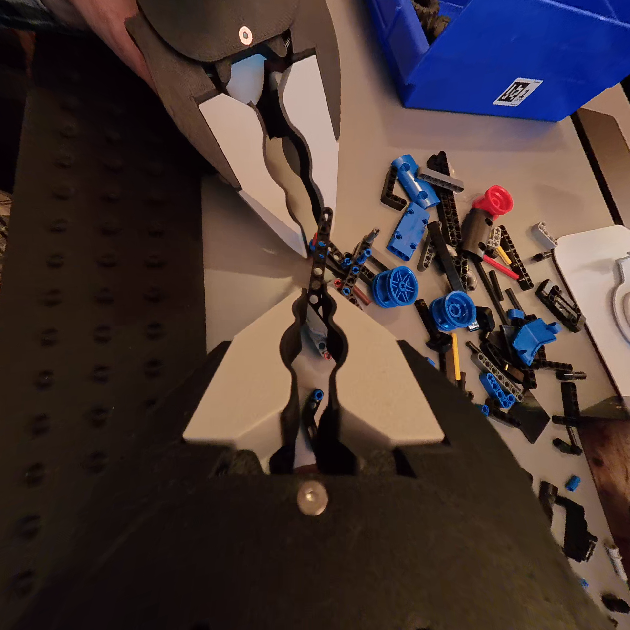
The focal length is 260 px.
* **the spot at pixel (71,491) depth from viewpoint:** 12.4 centimeters
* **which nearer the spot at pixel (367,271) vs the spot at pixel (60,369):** the spot at pixel (60,369)
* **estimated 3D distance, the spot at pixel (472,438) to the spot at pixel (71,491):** 17.2 centimeters
